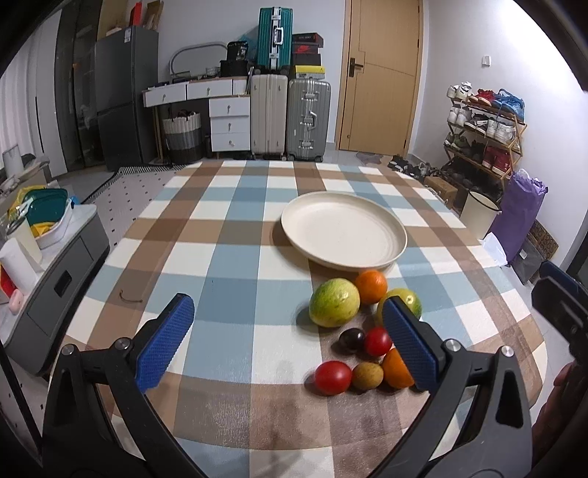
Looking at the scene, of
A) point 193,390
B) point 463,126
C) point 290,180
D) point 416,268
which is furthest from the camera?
point 463,126

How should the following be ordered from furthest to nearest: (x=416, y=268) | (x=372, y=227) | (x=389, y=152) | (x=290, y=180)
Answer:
(x=389, y=152), (x=290, y=180), (x=372, y=227), (x=416, y=268)

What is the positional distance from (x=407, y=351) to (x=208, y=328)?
19.3 cm

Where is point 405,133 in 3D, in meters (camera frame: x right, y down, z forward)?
(1.381, -1.139, 2.228)

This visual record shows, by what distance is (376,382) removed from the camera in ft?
0.49

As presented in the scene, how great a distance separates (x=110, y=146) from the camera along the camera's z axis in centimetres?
159.3

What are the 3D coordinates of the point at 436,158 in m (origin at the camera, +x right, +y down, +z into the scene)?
(1.549, -0.750, 1.908)

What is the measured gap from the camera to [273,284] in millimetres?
265

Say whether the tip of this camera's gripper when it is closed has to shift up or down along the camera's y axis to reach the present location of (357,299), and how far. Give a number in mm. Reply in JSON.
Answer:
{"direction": "down", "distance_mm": 32}

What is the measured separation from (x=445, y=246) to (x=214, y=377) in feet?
1.35

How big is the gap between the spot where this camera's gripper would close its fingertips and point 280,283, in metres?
0.14

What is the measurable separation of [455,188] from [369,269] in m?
1.59

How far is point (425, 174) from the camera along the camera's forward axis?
1.70 meters

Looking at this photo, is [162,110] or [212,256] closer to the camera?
[212,256]

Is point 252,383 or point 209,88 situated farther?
point 209,88

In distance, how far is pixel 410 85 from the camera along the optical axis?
1.87m

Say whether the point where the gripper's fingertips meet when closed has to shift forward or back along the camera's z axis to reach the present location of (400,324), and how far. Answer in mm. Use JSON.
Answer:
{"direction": "back", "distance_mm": 43}

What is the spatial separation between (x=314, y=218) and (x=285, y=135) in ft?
5.36

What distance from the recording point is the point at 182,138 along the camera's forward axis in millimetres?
1691

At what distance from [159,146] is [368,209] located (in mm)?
2125

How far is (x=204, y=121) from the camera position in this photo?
1818 mm

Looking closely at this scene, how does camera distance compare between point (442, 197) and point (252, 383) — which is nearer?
point (252, 383)

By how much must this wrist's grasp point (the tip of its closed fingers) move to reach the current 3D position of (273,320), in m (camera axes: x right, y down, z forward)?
(-0.015, 0.059, 0.093)

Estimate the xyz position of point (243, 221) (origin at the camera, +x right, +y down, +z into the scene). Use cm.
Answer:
(-7.4, -1.4, 37.0)

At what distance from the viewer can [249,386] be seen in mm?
162

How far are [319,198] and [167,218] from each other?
0.912 feet

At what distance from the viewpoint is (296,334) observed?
21.1cm
